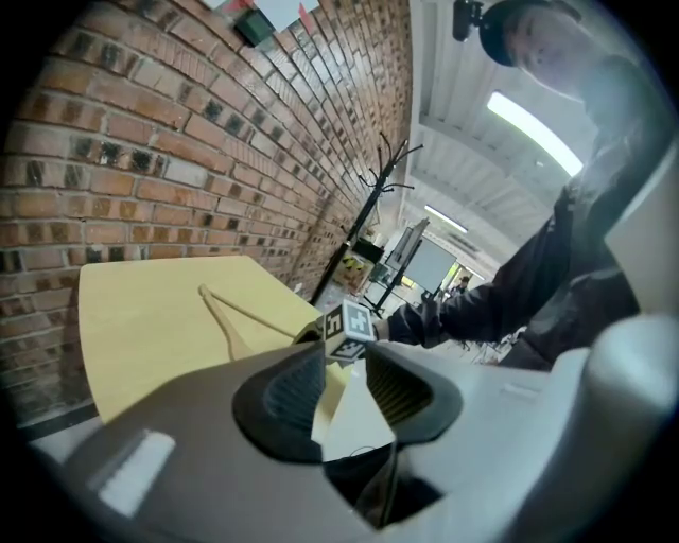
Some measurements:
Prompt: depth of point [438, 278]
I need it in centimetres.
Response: Estimated at 286.1 centimetres.

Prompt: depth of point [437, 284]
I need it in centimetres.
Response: Estimated at 287.2 centimetres.

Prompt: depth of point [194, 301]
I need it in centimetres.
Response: Estimated at 29.5 centimetres.

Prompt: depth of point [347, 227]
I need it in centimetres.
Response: Estimated at 155.5 centimetres.

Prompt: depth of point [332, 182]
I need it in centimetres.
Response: Estimated at 87.7 centimetres.

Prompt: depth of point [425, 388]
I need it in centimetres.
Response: Estimated at 5.0 centimetres.

